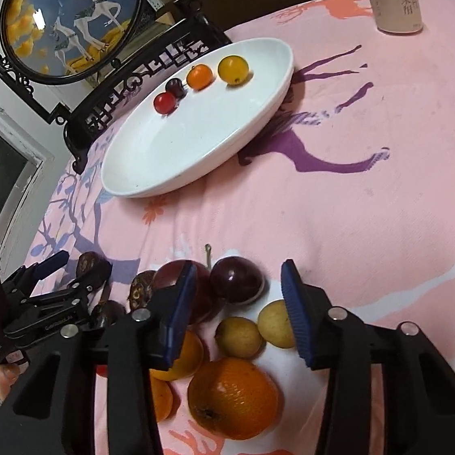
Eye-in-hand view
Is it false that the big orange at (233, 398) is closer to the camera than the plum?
No.
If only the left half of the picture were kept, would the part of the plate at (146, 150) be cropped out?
No.
